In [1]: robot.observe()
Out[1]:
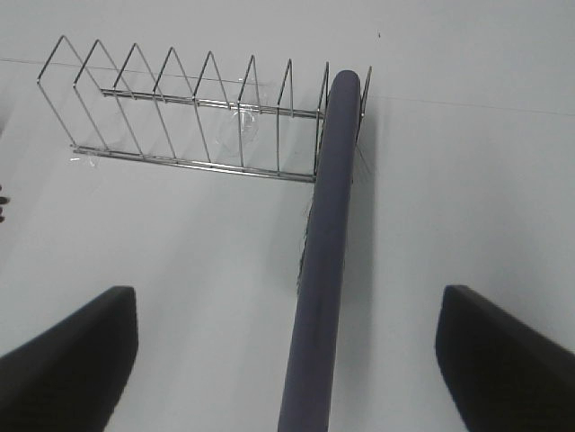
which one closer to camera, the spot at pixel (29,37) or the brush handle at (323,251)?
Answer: That would be the brush handle at (323,251).
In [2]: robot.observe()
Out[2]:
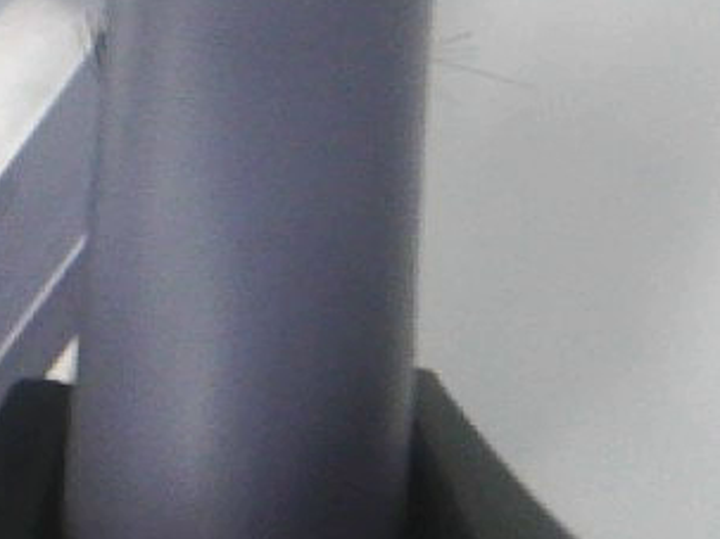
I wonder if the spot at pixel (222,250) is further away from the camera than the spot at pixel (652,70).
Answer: no
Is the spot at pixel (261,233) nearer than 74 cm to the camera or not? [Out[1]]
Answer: yes
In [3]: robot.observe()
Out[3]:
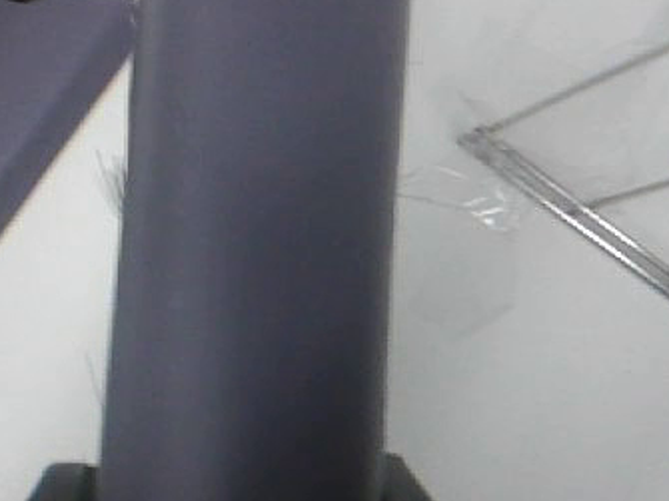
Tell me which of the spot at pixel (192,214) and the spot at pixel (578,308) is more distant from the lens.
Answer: The spot at pixel (578,308), by depth.
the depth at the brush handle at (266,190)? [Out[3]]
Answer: I'd estimate 10.5 cm.
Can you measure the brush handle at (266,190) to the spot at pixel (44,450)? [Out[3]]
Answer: It comes to 18.0 cm.
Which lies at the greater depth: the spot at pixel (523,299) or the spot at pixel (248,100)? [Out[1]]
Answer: the spot at pixel (248,100)
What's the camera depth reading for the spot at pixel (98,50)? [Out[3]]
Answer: Roughly 27.2 cm from the viewpoint.
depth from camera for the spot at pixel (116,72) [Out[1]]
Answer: About 53.6 cm from the camera.
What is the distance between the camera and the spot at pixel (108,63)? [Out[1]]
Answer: Around 54.1 cm.
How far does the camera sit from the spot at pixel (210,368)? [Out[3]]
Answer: Estimated at 10.1 cm.
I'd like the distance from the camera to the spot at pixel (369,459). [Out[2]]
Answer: I'd say 9.8 cm.
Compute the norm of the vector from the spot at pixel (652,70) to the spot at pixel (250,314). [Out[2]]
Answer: Best guess: 17.1 cm.
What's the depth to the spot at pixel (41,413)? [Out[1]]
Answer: 7.4 cm or so.
